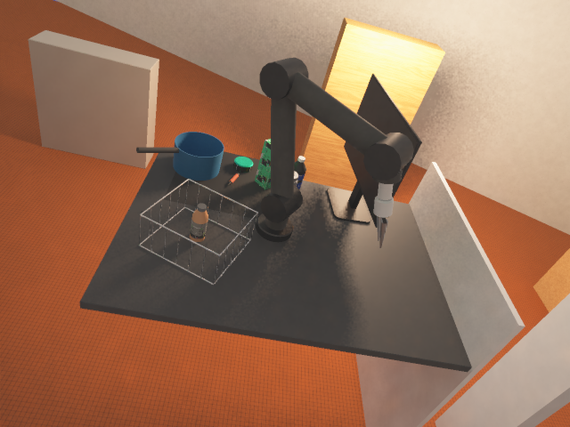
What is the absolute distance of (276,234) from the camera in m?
1.458

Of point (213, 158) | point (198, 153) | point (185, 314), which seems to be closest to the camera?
point (185, 314)

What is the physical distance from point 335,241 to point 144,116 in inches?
71.30

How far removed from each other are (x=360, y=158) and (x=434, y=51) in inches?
48.99

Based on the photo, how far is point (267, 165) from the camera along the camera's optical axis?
5.446ft

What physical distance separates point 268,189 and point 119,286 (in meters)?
0.763

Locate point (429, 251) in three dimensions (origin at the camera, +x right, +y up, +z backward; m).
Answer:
(0.596, -0.156, -1.655)

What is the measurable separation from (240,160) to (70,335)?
3.729ft

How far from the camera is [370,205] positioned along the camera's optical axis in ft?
5.053

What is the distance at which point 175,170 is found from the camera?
1.655 m

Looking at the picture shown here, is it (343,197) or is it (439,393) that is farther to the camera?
(343,197)

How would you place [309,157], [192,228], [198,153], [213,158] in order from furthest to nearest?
[309,157]
[198,153]
[213,158]
[192,228]

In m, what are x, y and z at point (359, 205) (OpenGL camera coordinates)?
(0.332, 0.038, -1.795)

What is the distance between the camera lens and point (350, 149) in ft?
6.023

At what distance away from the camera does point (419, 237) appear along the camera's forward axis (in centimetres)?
173.3

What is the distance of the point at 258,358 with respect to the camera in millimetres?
2024

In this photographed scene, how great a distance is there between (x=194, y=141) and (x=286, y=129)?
0.618 meters

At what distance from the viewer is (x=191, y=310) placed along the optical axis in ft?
3.803

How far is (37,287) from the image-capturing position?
6.626ft

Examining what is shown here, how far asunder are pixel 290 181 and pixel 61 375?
1.319 m

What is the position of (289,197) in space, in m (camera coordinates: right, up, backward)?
(0.017, 0.054, -1.404)

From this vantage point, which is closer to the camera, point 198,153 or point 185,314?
point 185,314

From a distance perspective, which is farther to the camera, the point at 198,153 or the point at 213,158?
the point at 198,153
